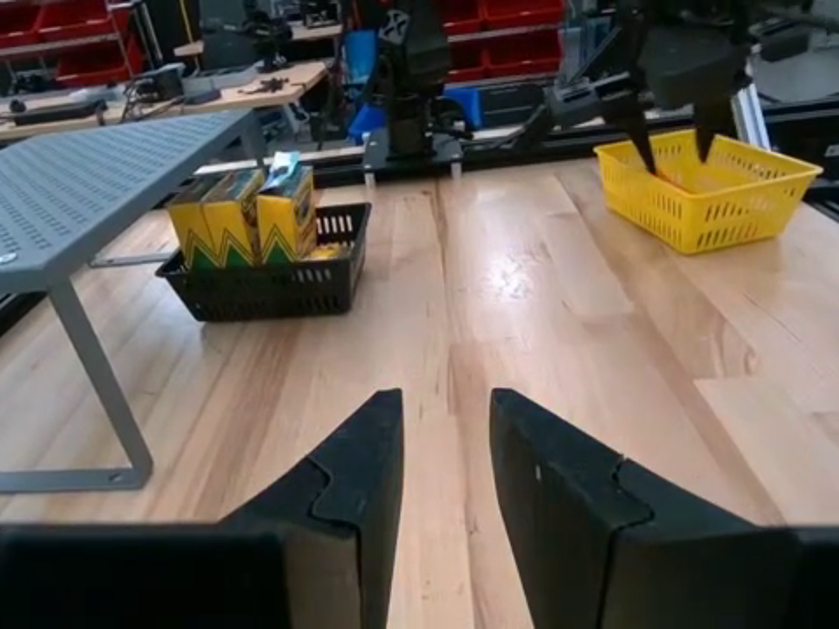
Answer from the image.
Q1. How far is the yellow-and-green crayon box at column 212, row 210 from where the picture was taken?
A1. 0.413 meters

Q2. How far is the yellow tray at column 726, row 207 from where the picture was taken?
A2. 0.429 meters

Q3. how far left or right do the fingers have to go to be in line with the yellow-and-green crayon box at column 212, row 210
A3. 0.147 meters left

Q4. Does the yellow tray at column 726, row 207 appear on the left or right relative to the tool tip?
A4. Right

